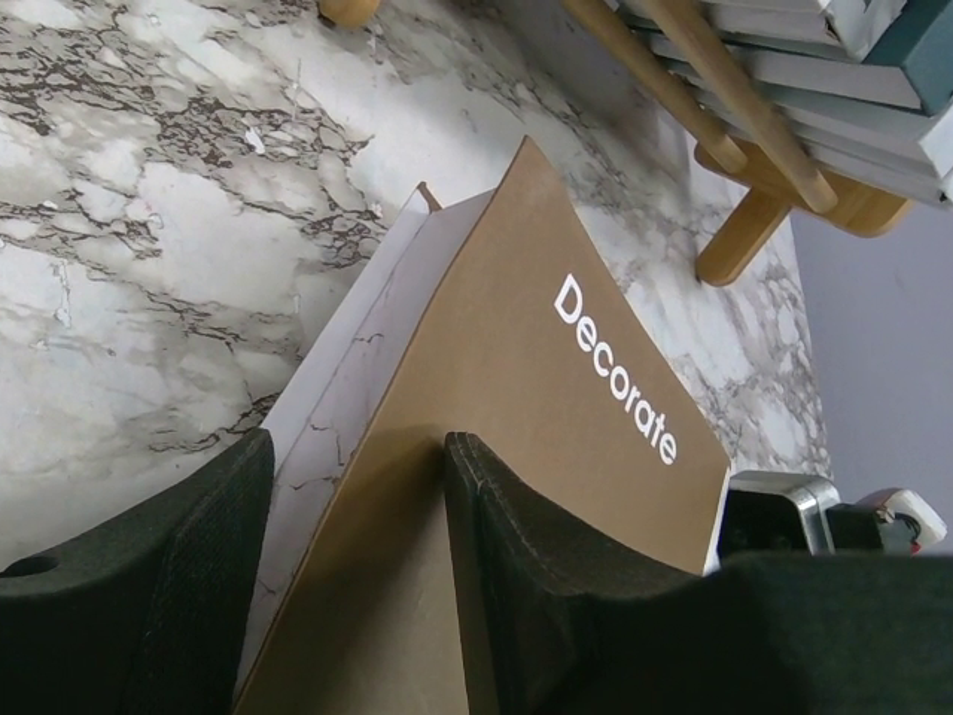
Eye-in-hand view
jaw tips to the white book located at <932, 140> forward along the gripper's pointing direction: 16.9cm
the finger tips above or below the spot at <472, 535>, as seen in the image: above
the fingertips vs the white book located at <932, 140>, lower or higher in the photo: lower
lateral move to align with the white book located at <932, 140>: 24.5cm right
